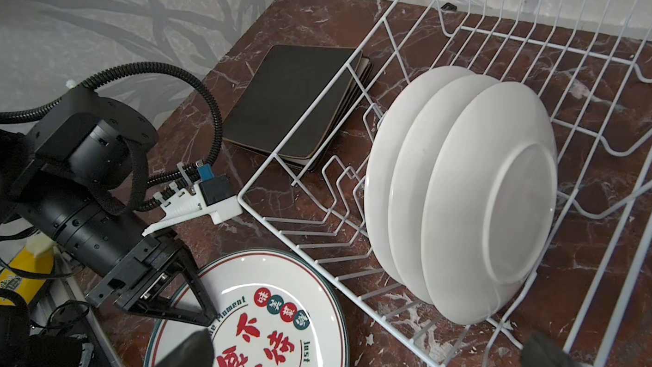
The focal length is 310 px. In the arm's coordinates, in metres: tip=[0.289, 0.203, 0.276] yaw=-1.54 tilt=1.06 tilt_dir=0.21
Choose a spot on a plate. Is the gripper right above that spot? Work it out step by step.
Plate: at (415, 162)
Where the gripper would land: (427, 365)
Error right in the image ≈ 0.015 m, ignoring height (the point only appears left of the landing spot because of the viewpoint)
Error up in the image ≈ 0.117 m
Image right, in the arm's axes = (cos(yaw), sin(yaw)) = (cos(-1.54), sin(-1.54)) = (0.031, -1.000)
Image up, in the arm's axes = (-sin(yaw), cos(yaw)) = (1.000, 0.031)
Move = error right × image right + error up × image up = 0.015 × (0.031, -1.000) + 0.117 × (1.000, 0.031) = (0.117, -0.011) m
New position = tip + move = (0.289, 0.203) + (0.117, -0.011) = (0.406, 0.192) m
Distance to move = √(0.117² + (-0.011)²) = 0.118 m
Lined up (within 0.02 m)? 0.118 ≥ 0.02, so no
